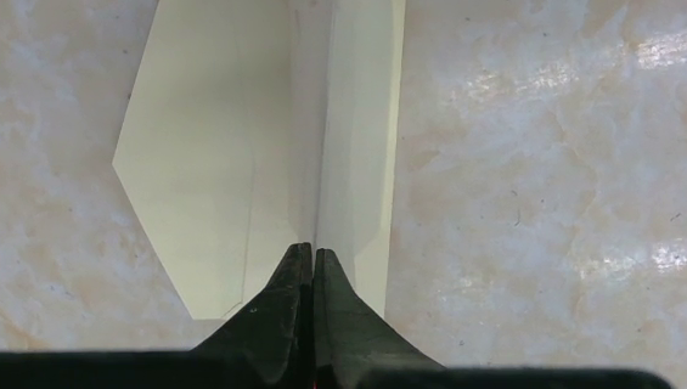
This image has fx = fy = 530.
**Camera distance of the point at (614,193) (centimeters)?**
29.5 cm

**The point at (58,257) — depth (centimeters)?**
35.2 cm

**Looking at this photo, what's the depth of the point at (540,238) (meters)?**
0.308 m

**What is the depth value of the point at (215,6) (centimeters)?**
28.5 cm

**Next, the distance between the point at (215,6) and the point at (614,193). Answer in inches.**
9.5 in

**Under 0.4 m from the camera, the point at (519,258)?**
yes

